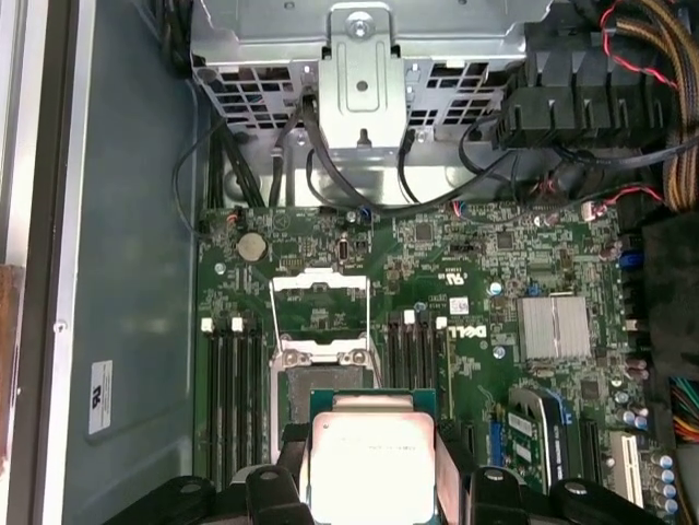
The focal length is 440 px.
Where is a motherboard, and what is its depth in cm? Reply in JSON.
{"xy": [482, 308], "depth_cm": 30.4}
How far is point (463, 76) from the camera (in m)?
0.265
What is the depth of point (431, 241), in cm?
31.1
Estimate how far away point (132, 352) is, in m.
0.220
